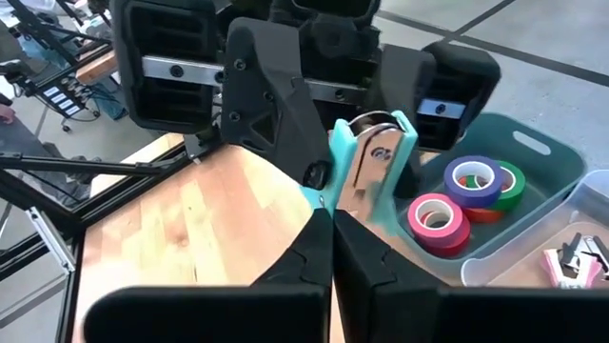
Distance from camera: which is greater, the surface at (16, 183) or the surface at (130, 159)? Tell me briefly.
Probably the surface at (130, 159).
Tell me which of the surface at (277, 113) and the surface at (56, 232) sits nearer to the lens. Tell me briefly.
That would be the surface at (277, 113).
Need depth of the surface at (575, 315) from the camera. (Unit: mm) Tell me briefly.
34mm or so.
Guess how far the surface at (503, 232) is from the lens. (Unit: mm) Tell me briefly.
It's roughly 303mm from the lens.
